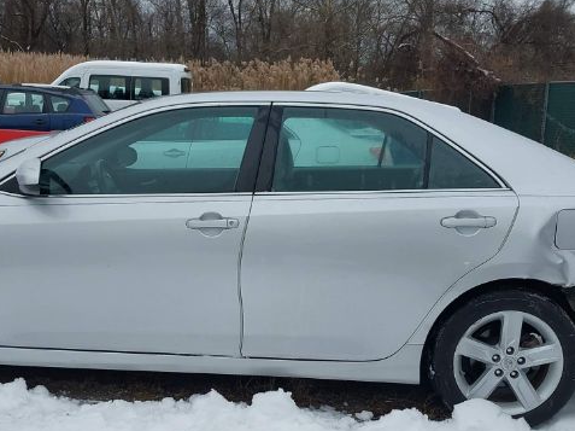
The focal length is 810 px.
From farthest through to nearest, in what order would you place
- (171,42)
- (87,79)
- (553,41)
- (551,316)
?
(171,42) > (553,41) > (87,79) > (551,316)

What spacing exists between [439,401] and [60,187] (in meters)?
2.21

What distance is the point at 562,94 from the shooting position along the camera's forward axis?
20.9 m

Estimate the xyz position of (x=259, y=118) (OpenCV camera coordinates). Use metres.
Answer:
(-0.14, -0.47, 4.01)

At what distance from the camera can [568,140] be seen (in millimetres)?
20368

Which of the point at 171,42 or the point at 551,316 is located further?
the point at 171,42

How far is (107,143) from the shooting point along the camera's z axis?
4.01m

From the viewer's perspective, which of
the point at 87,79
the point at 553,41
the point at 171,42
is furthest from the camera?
the point at 171,42

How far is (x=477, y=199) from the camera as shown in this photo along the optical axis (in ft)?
12.5

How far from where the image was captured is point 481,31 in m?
43.3

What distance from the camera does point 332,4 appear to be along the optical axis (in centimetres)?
4317

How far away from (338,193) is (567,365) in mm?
1300

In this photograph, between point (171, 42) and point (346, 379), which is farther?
point (171, 42)

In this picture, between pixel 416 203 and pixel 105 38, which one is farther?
pixel 105 38

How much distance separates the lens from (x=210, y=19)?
51.9m

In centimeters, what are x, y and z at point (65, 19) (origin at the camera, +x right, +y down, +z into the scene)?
(-1494, -1315, 5474)

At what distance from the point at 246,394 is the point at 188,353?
1.76 ft

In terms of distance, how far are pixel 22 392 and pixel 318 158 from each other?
1.84 metres

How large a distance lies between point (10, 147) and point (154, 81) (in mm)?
14425

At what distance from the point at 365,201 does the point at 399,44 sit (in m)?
38.0

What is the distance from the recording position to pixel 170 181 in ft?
13.0

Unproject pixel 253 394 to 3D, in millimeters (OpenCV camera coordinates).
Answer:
(-174, 925, 4180)

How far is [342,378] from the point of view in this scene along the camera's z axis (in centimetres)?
385
